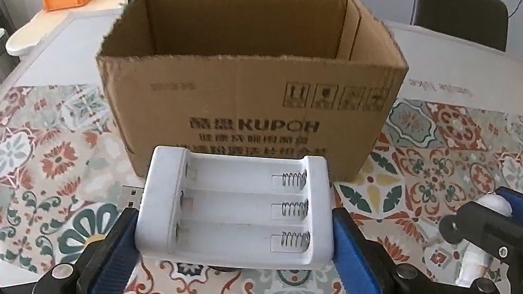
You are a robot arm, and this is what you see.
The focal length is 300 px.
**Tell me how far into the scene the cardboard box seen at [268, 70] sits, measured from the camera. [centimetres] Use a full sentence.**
The distance from the camera to the cardboard box seen at [268, 70] is 19.5cm.

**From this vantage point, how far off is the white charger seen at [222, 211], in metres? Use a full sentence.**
The white charger seen at [222, 211] lies at roughly 0.119m from the camera.

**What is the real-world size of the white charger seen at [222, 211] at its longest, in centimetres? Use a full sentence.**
End to end, the white charger seen at [222, 211] spans about 7.5cm.

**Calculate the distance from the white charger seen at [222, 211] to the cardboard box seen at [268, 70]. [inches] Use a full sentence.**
The real-world distance between the white charger seen at [222, 211] and the cardboard box seen at [268, 70] is approximately 4.3in.

